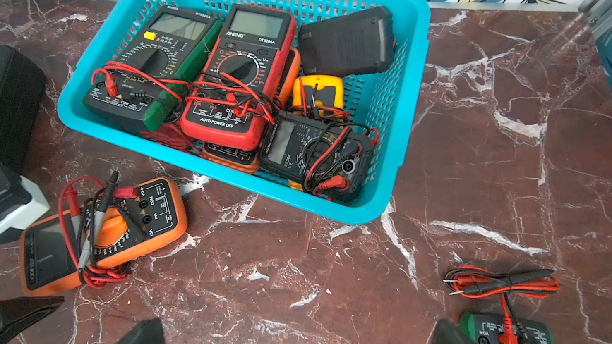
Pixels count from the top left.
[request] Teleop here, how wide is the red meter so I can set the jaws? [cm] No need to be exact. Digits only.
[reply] 9
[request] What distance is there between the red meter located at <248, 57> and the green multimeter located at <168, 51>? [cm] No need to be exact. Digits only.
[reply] 9
